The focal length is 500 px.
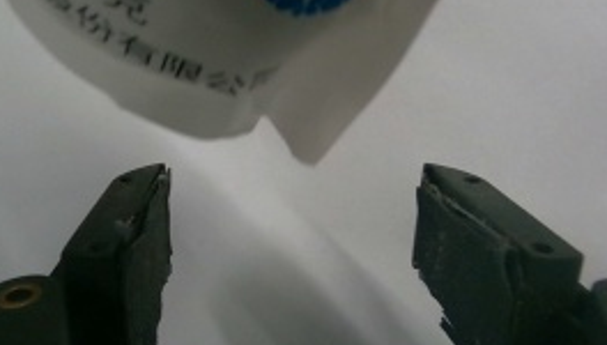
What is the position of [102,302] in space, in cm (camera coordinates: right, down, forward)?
(-2.8, 1.8, 6.6)

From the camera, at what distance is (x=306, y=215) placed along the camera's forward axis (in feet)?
0.46

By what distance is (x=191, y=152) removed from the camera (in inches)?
5.84

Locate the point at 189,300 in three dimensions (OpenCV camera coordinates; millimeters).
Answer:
(-28, 32, 122)

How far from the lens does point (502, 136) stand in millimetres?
160

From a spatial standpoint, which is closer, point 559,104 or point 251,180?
point 251,180

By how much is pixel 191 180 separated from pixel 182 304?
3.7 centimetres

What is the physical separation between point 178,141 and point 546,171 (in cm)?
10.9

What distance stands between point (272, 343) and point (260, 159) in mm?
54

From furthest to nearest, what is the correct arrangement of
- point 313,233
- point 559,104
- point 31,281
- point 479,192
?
point 559,104 → point 313,233 → point 479,192 → point 31,281

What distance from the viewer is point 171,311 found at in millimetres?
120

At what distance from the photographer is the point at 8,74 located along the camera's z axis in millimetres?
163

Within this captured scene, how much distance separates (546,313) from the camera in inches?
2.82

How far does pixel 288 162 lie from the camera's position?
0.15m

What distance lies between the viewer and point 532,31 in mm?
191

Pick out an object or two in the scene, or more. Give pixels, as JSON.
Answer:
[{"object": "pouch", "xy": [224, 1]}]

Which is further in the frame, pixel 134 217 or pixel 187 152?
pixel 187 152

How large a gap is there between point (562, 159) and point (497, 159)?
1.9 centimetres
